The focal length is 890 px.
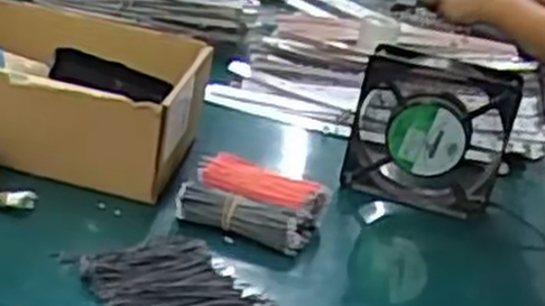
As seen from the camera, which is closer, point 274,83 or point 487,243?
point 487,243

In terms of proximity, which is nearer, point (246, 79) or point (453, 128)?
point (453, 128)

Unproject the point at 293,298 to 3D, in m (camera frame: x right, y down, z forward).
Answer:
(0.013, 0.096, 0.590)

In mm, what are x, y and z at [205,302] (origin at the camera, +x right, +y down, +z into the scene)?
(-42, 93, 557)

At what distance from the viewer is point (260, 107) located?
0.92m

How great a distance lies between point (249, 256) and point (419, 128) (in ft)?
0.61

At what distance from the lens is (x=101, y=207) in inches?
26.13

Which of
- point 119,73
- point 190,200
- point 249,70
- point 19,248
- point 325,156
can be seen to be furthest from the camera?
point 249,70

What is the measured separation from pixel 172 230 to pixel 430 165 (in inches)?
8.64

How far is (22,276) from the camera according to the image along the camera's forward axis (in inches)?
22.24

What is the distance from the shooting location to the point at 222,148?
2.867 ft

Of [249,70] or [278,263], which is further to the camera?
[249,70]

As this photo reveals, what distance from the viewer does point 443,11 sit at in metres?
1.37

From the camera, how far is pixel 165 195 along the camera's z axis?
684 mm

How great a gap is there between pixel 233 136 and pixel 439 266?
0.27m

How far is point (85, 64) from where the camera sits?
0.77 metres

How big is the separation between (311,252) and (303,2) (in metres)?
0.73

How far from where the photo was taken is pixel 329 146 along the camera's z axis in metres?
0.87

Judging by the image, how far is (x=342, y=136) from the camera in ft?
2.88

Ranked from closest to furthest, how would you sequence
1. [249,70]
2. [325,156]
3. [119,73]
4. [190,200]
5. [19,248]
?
[19,248], [190,200], [119,73], [325,156], [249,70]

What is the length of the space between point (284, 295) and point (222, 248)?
0.07 meters

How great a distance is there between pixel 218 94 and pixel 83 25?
16.6cm

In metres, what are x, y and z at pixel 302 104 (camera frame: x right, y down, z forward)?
(0.029, -0.049, 0.918)
